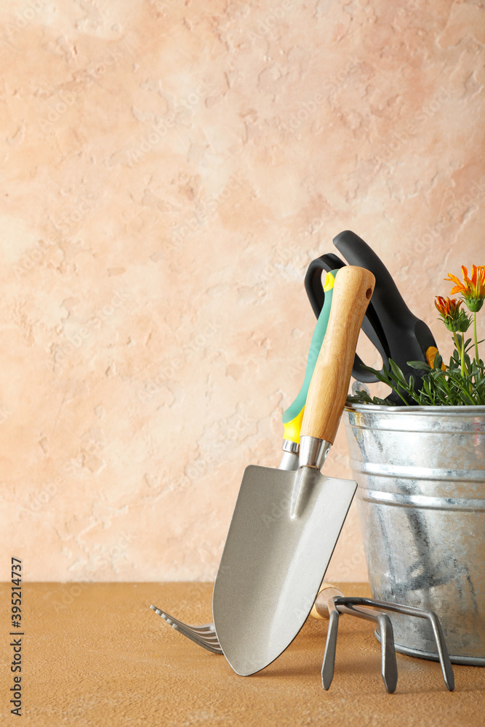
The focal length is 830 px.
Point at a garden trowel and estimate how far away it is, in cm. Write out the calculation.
Position in the image: (291, 507)
Edges: (238, 673), (363, 269)
Apparent span = √((363 − 238)² + (673 − 269)²) = 423 px
Real span ≈ 28.9 cm
Distance = focal length × real span / apparent span = 830 × 28.9 / 423 = 56.7 cm
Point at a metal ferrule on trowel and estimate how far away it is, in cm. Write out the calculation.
Position in the image: (307, 472)
Edges: (293, 518), (317, 438)
Apparent span = √((317 − 293)² + (518 − 438)²) = 84 px
Real span ≈ 5.8 cm
Distance = focal length × real span / apparent span = 830 × 5.8 / 84 = 57.3 cm
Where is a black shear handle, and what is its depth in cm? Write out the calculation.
Position in the image: (380, 310)
Edges: (334, 238), (418, 387)
Apparent span = √((418 − 334)² + (387 − 238)²) = 171 px
Real span ≈ 12.7 cm
Distance = focal length × real span / apparent span = 830 × 12.7 / 171 = 61.6 cm
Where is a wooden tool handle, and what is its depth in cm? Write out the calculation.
Position in the image: (337, 352)
Edges: (317, 437), (358, 268)
Apparent span = √((358 − 317)² + (437 − 268)²) = 174 px
Real span ≈ 11.9 cm
Distance = focal length × real span / apparent span = 830 × 11.9 / 174 = 56.8 cm
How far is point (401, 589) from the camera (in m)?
0.569
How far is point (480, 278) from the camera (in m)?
0.576
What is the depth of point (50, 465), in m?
0.781
